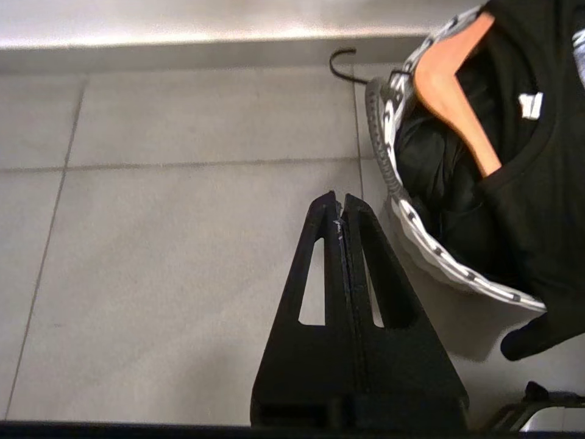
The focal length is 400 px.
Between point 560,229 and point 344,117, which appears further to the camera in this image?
point 344,117

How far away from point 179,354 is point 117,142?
0.449 metres

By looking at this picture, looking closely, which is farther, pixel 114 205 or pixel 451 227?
pixel 114 205

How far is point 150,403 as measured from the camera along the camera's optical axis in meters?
0.645

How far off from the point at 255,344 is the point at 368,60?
2.059ft

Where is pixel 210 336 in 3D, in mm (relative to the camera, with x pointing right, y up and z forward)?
(-139, -200, 677)

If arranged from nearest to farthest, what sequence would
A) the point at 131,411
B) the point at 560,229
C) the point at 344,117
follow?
the point at 560,229, the point at 131,411, the point at 344,117

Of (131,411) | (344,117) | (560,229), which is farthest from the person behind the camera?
(344,117)

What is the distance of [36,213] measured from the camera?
779mm

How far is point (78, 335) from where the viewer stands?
0.692 meters

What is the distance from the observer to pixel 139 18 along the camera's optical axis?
0.780 meters

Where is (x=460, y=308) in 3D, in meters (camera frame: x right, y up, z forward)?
(0.291, -0.154, 0.667)

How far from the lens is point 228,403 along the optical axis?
25.15 inches

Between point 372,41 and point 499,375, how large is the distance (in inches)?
26.45

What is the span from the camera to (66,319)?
704 millimetres

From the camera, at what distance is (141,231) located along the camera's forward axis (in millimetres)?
752

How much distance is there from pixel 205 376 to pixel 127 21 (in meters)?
0.685

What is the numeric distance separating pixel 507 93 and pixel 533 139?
0.062 metres

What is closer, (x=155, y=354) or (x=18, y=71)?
(x=155, y=354)

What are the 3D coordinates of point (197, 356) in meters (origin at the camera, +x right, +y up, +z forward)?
(-0.158, -0.230, 0.666)

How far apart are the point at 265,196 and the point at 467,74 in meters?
0.415

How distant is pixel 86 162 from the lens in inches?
31.95

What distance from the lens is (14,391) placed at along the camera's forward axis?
66.2cm
